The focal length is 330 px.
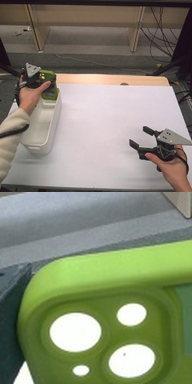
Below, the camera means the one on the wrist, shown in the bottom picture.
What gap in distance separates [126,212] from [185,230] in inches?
15.82

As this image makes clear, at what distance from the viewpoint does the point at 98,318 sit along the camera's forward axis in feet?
0.237

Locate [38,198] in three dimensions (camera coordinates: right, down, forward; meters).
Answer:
(-0.379, -0.598, 2.200)

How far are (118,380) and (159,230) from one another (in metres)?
1.684

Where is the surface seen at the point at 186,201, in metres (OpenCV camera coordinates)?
(0.485, -0.460, 1.683)

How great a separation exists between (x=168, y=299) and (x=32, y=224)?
1947 millimetres

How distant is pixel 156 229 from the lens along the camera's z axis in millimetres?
1710

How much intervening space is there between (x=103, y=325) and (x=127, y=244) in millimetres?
1592

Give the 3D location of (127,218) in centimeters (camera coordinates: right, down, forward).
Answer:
(18.4, -39.8, 184.3)

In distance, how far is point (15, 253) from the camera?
1725 mm

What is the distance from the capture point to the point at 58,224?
190.4cm

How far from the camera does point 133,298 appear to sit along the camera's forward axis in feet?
0.229

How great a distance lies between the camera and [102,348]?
0.075 meters

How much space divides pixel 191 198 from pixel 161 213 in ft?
0.724

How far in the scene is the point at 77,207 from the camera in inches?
79.88

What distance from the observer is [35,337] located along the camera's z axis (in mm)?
76

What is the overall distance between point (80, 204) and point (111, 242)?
0.516m

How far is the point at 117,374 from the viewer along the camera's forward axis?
78mm
